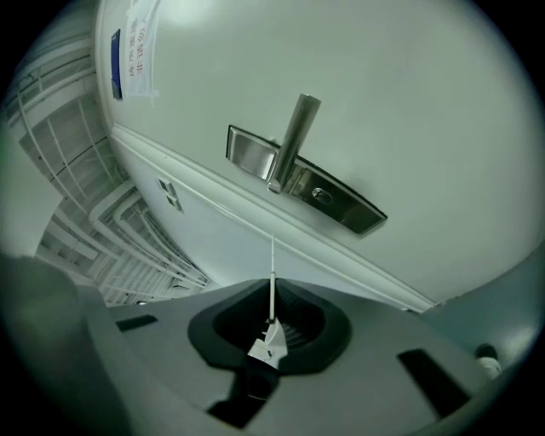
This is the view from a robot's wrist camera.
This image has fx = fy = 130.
Prompt: Let me know whether the handle located at 294,140 is farther from the camera than 0.06 metres. Reply YES or NO.
Response: YES

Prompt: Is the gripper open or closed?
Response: It looks closed

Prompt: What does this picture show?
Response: A wide-angle wrist view shows a pale door with a metal lever on a shiny plate, a paper notice with red writing, and white pipes or rails off to the left.

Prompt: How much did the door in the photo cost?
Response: The photo can't show what the door cost.

